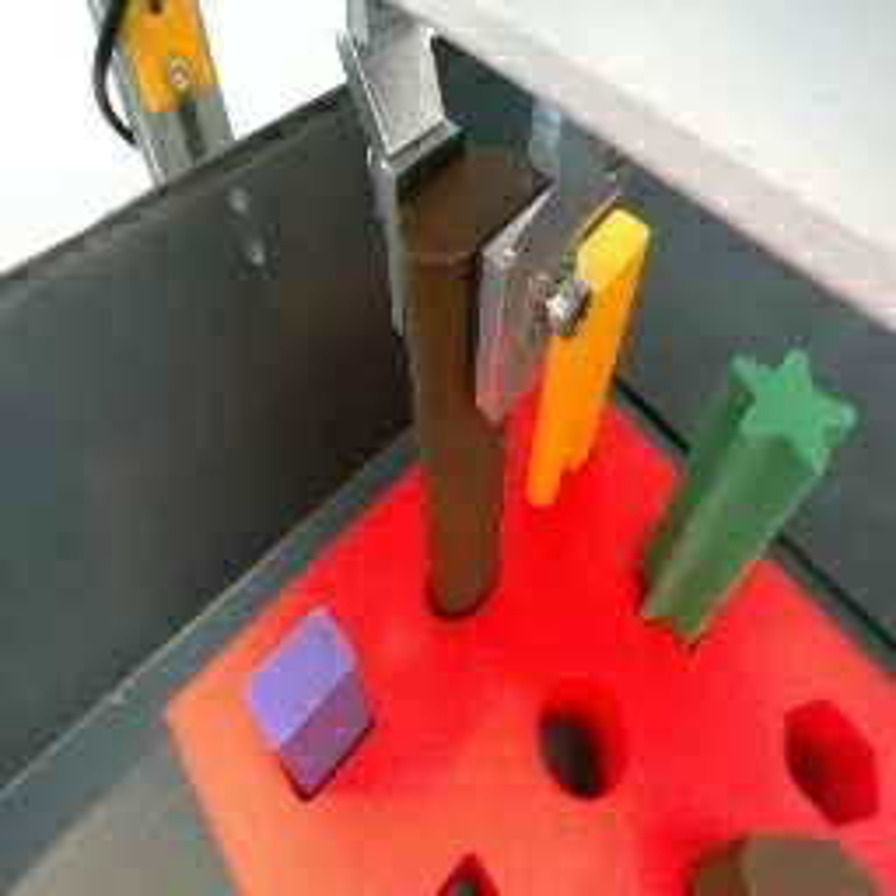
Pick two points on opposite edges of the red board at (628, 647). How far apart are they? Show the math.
True span ≈ 26.1 cm
Opposite edges: (232, 647), (848, 647)
Span in pixels = 848 - 232 = 616 px
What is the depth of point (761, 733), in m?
0.214
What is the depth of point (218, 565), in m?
0.286
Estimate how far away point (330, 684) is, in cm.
17.4
